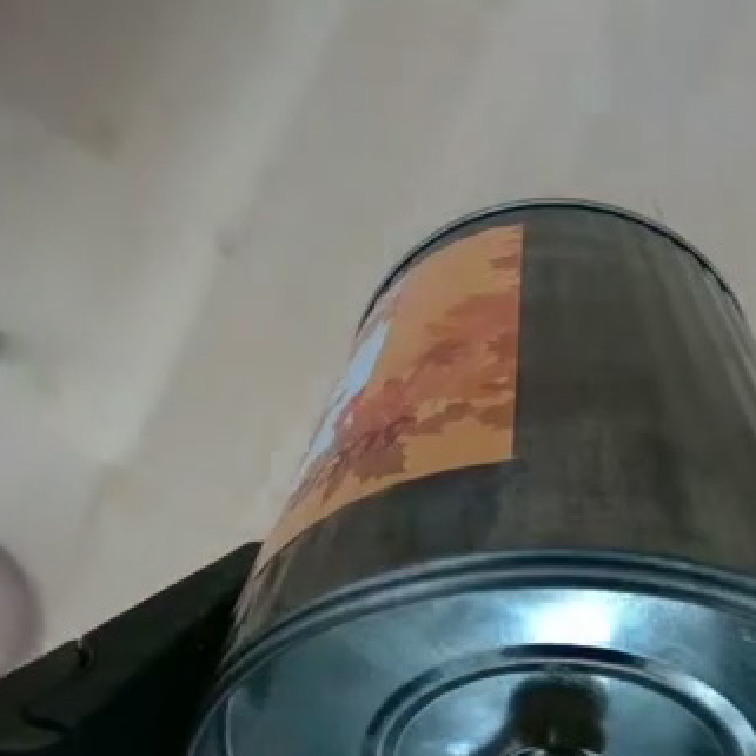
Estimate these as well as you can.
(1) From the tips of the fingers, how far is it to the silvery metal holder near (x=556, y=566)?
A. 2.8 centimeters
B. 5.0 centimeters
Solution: B
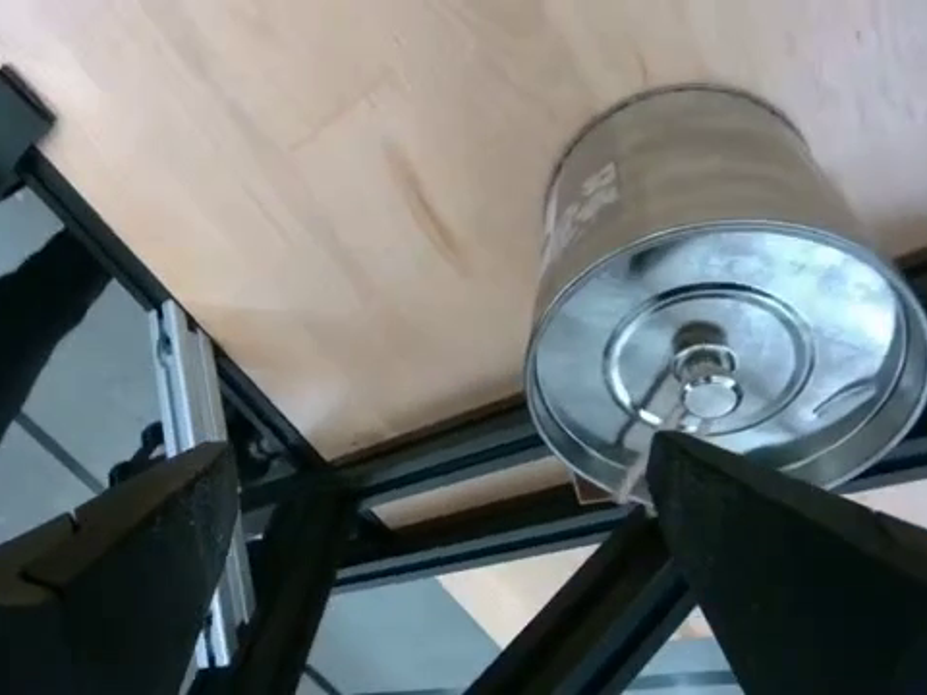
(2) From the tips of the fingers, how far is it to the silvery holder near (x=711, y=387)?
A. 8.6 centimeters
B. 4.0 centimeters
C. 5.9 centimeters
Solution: C
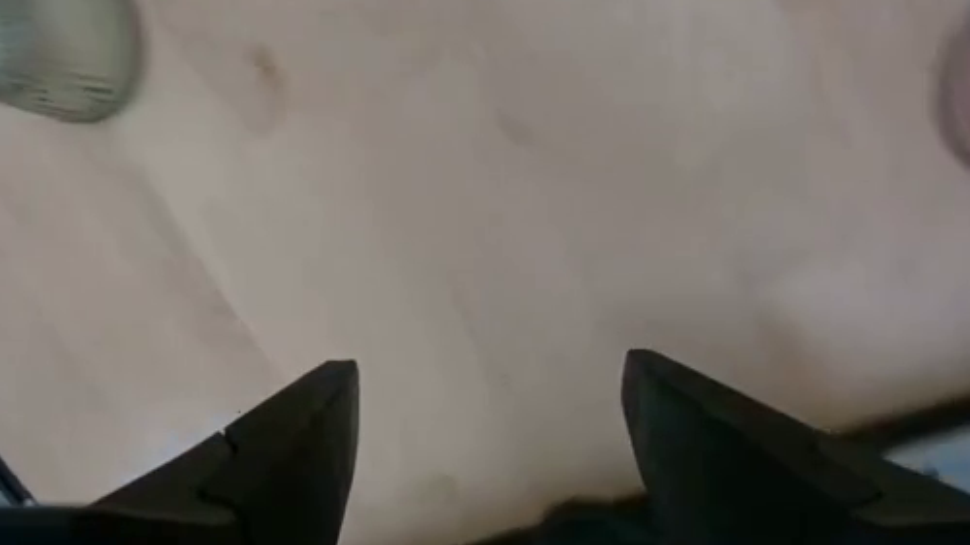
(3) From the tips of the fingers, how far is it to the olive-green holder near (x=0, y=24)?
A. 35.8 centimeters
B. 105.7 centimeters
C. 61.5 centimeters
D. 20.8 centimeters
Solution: D
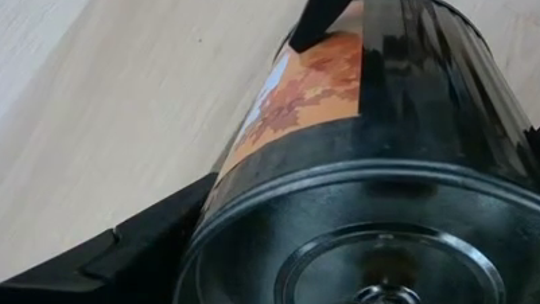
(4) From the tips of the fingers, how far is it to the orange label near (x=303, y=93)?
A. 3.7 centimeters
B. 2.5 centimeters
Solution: A
